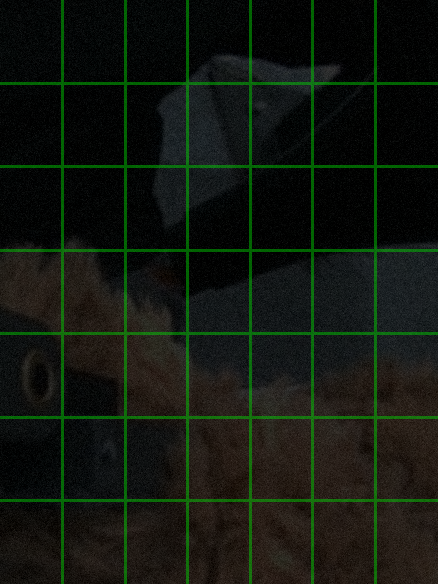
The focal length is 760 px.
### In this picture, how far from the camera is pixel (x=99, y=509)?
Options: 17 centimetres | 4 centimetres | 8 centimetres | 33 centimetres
8 centimetres

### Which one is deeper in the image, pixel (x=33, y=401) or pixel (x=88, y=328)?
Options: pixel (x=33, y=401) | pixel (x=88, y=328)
pixel (x=88, y=328)

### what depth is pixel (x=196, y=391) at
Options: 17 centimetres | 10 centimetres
10 centimetres

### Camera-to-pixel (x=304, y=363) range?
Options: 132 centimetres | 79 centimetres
132 centimetres

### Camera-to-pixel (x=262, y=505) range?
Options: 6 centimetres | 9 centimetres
9 centimetres

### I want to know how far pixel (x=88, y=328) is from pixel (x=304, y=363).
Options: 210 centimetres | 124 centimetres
124 centimetres

